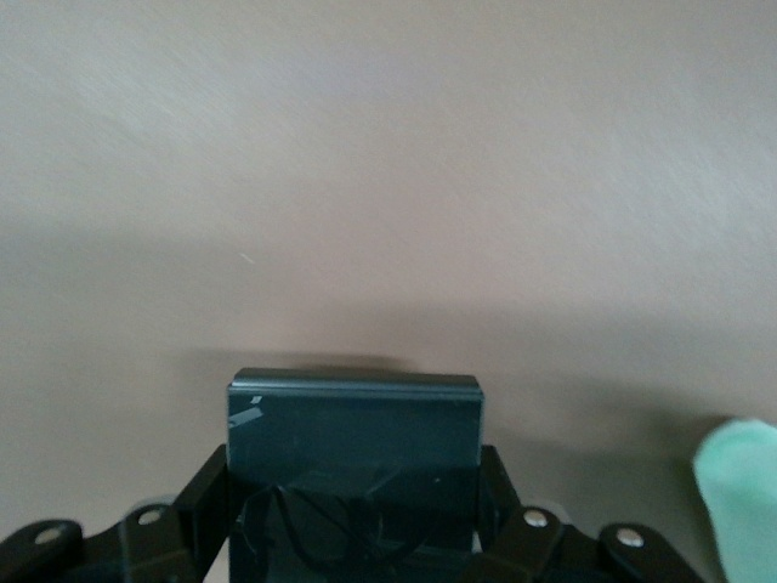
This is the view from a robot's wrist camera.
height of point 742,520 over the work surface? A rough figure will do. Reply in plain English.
It's 3 centimeters up.

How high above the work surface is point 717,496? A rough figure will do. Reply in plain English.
Its height is 2 centimeters.

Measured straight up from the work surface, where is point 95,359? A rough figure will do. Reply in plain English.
Its height is 0 centimeters.

